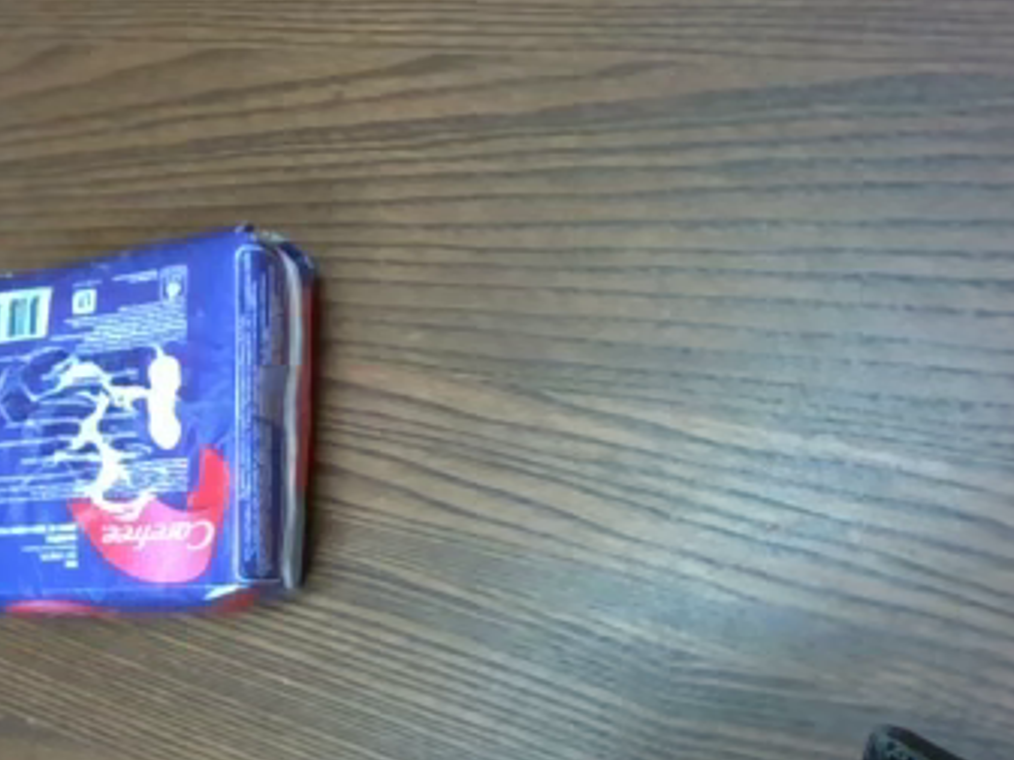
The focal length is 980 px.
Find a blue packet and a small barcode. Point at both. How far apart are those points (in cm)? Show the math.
Blue packet: pixel (128, 354), depth ≈ 32.1 cm
Small barcode: pixel (13, 315), depth ≈ 34.4 cm
Difference across the image ≈ 4.9 cm
Depth difference = 34.4 - 32.1 = 2.3 cm
Distance = sqrt(difference across the image^2 + depth difference^2) = sqrt(4.9^2 + 2.3^2) = 5.4 cm
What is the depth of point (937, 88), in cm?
30.3
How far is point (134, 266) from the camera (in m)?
0.329
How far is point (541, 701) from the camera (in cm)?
31.2
